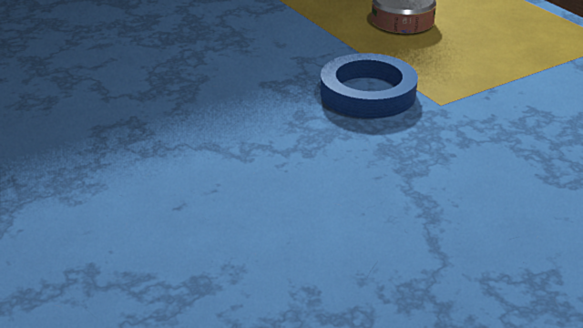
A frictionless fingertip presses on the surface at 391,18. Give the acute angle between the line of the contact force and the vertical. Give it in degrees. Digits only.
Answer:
90
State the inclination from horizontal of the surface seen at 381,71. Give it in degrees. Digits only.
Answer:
90
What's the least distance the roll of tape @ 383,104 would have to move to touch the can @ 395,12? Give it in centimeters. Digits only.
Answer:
11
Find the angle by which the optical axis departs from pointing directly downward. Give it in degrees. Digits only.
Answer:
55
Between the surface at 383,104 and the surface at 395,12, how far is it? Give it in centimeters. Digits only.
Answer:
21
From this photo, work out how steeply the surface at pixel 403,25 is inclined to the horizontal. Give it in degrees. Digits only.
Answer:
90
